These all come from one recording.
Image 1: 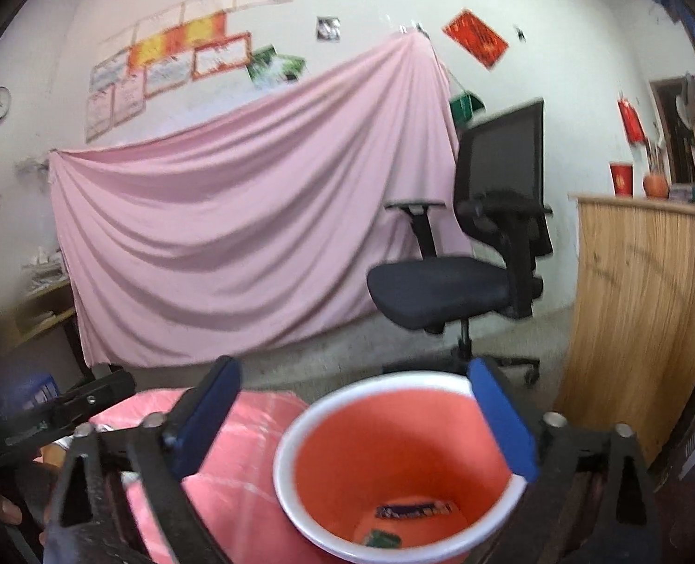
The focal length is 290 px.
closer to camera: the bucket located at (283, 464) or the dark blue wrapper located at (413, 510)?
bucket
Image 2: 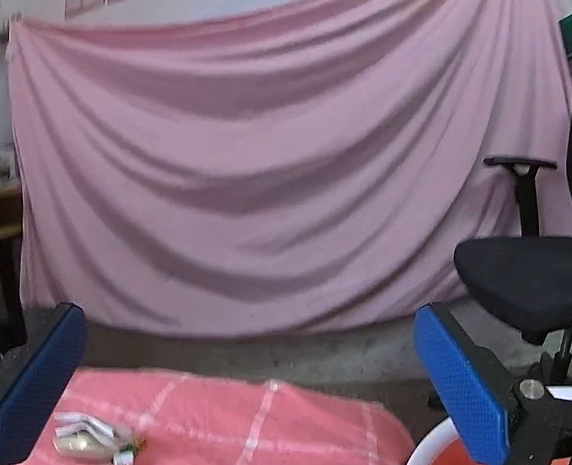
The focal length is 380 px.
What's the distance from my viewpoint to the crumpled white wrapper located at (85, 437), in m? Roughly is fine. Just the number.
0.25
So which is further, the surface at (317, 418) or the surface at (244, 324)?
surface at (244, 324)
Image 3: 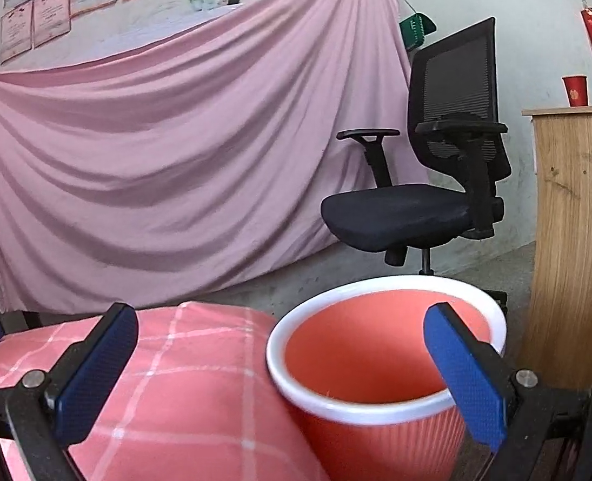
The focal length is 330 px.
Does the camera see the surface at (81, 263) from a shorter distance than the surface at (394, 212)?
No.
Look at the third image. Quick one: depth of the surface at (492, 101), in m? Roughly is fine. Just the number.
0.66
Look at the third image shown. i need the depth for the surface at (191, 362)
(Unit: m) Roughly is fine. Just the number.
0.32
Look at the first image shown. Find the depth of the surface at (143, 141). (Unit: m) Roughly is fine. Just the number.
0.85
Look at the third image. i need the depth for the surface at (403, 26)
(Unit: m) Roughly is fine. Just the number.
1.05
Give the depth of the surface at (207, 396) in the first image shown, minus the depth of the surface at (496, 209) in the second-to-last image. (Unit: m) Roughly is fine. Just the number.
-0.88
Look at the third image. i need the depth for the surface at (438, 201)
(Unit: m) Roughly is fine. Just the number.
0.78
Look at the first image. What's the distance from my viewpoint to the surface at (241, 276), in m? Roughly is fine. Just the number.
1.03
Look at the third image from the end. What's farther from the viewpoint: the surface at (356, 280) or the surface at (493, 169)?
surface at (356, 280)
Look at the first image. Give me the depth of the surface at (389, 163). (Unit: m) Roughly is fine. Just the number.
1.00
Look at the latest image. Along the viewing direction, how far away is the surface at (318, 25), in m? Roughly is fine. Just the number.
1.05
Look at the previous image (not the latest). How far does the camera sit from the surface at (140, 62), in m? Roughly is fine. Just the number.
1.01
